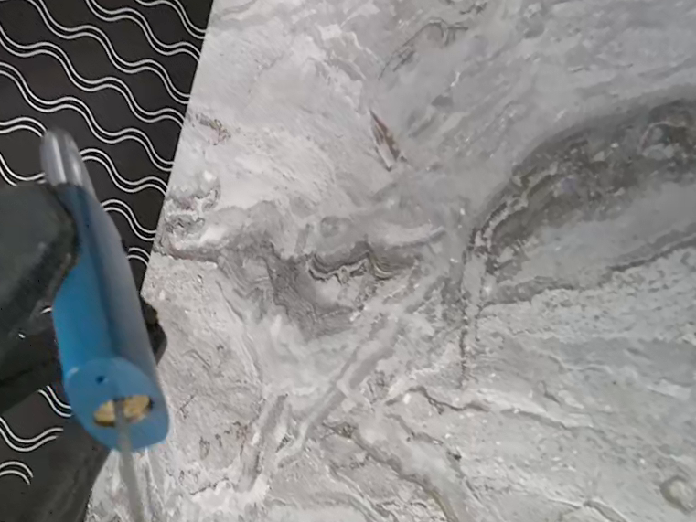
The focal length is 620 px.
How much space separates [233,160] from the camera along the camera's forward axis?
549 mm

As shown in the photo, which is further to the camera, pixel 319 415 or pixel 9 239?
pixel 319 415

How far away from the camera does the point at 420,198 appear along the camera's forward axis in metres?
0.393

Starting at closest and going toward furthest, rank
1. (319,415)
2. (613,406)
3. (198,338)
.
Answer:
(613,406), (319,415), (198,338)

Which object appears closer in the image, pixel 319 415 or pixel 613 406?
pixel 613 406

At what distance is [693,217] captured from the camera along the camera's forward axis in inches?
11.64

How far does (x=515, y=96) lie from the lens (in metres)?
0.370

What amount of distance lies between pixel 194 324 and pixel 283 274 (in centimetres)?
11.1

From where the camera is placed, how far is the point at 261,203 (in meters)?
0.503

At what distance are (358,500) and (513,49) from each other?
0.248 m

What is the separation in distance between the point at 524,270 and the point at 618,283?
0.042 meters

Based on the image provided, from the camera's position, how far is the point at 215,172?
56.6 centimetres

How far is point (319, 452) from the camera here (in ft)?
1.256

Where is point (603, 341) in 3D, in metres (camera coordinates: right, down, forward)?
(0.100, 0.033, 0.301)

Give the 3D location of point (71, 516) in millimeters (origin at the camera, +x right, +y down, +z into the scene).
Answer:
(-56, 50, 115)

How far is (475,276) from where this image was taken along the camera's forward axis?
0.353 metres

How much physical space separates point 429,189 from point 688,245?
13.2 centimetres

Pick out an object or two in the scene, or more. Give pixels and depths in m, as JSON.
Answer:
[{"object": "brass keyhole", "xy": [131, 410], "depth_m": 0.098}]
